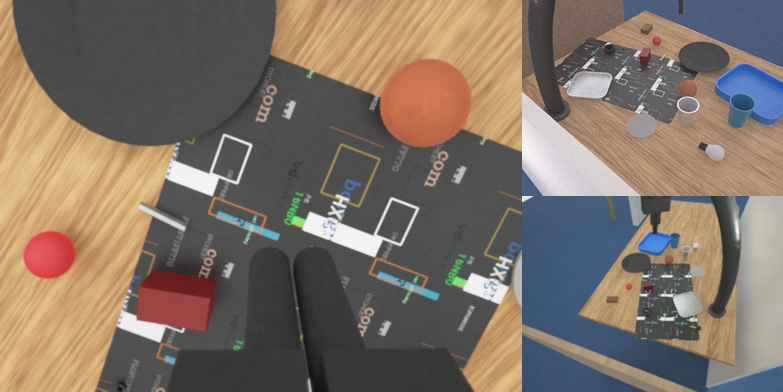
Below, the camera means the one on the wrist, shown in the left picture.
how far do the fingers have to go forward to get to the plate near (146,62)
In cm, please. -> To be level with the plate near (146,62), the gripper must still advance 28.0cm.
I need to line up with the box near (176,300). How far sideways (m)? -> Centering the tool tip on the box near (176,300) calls for a sideways translation of 0.082m left.
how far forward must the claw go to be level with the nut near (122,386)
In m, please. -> In the pointing direction, the distance still to close between the jaws and the nut near (122,386) is 0.268m.
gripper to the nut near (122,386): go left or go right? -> To grasp the nut near (122,386), the jaws have to slide left.
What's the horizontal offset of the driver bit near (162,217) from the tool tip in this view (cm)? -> Compared with the fingertips, the driver bit near (162,217) sits off to the side by 9.8cm left.
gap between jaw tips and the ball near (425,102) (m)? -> Straight-line range from the fingertips to the ball near (425,102): 0.234m.
